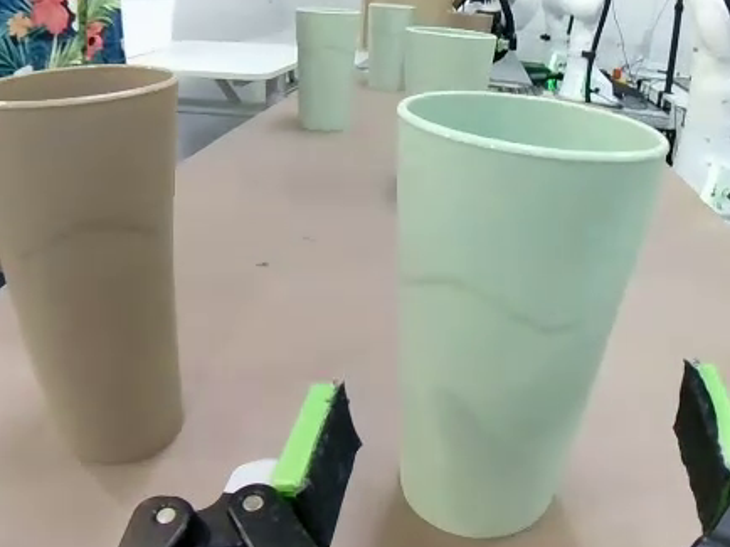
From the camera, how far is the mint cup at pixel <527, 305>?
approx. 17.7 centimeters
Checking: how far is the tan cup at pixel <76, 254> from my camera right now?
approx. 18.6 centimeters
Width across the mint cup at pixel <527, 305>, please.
approx. 7.3 centimeters
